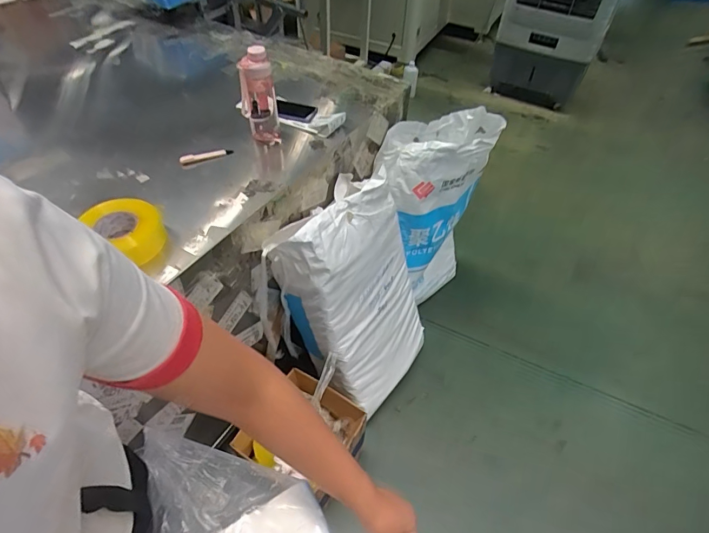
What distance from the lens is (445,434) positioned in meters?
1.47

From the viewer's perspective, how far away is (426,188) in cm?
136.5

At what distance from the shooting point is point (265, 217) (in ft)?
3.36

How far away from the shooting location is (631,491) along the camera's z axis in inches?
54.36

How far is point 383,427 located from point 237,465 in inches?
36.59

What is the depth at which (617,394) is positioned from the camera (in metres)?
1.59

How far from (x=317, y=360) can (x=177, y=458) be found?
2.519 ft

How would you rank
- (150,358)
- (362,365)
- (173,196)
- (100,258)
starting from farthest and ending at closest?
(362,365)
(173,196)
(150,358)
(100,258)

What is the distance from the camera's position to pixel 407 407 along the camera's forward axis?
4.989ft

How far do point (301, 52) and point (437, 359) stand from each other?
1.26 metres

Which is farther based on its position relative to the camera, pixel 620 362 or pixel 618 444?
pixel 620 362

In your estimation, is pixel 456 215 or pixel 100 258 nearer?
pixel 100 258

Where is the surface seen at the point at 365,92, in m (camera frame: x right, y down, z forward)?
(0.034, -0.545, 1.365)

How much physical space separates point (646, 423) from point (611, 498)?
0.32 m

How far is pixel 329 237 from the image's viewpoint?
1073mm

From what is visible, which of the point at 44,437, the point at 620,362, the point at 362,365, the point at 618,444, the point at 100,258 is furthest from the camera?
the point at 620,362

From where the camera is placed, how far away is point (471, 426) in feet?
4.91

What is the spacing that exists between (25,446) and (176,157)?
1.01m

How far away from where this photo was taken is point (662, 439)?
148.5 cm

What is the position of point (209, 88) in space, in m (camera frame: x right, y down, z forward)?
(-0.523, -0.637, 1.546)

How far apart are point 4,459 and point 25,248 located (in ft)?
0.35

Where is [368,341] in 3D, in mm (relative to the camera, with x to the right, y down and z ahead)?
(42, 236, 1309)

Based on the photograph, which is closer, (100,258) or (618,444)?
(100,258)
